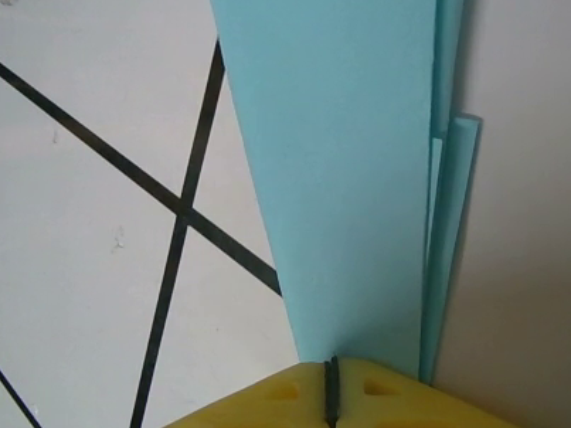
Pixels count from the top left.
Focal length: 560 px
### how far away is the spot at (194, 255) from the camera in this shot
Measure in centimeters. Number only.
11.8

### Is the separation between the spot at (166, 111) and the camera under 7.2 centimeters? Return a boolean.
False

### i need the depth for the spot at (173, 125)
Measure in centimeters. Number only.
11.6

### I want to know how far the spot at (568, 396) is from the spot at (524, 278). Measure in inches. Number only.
0.6

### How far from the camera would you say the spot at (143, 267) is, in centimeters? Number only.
13.1

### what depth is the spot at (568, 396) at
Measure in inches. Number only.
2.8

